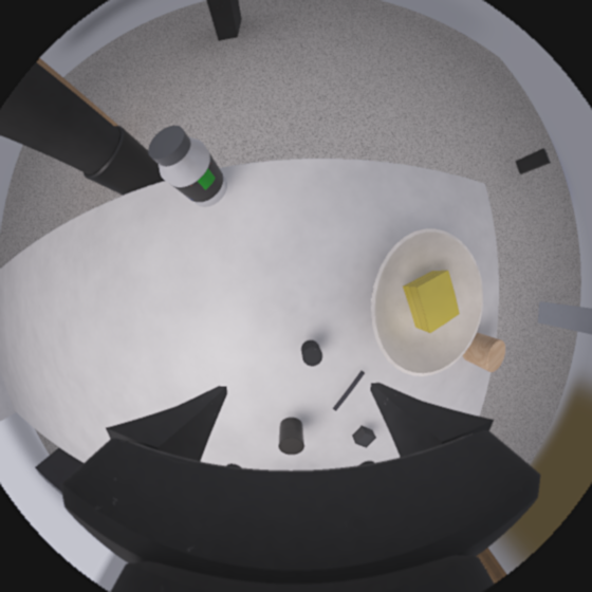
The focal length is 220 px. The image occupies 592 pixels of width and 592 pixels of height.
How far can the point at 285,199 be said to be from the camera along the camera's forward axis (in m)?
0.204

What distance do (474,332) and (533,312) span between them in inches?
88.40

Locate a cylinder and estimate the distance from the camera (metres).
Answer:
(291, 437), 0.185 metres

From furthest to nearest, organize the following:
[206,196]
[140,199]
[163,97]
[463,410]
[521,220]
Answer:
[521,220] > [163,97] > [463,410] > [140,199] > [206,196]

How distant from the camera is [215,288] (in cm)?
20.8

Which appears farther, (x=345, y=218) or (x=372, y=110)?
(x=372, y=110)

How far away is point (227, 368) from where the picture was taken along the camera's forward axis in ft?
0.705

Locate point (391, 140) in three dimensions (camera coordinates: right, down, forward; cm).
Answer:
(59.4, -96.8, 101.7)

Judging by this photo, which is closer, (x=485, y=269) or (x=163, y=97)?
(x=485, y=269)

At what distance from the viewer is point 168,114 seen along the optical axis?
3.120ft

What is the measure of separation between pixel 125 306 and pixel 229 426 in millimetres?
193

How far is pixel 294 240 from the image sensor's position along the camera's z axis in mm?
207

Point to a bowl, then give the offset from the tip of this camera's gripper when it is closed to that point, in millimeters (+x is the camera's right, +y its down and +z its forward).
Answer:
(396, 312), offset (104, -41, 88)

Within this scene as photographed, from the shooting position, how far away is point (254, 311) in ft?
0.693

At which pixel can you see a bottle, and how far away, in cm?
(188,166), 12.8 cm

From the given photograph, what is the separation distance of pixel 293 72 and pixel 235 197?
1.657 m

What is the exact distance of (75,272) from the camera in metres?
0.199

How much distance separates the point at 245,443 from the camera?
223 millimetres

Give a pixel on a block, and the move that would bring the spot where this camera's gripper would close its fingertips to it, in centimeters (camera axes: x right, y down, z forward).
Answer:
(431, 300), offset (12.8, -5.4, 5.5)

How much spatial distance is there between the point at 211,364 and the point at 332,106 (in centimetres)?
151.9

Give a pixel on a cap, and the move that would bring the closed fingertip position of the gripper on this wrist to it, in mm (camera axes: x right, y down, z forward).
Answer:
(311, 353), offset (12, -6, 66)

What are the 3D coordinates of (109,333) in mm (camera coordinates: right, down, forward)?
(-244, 49, 208)
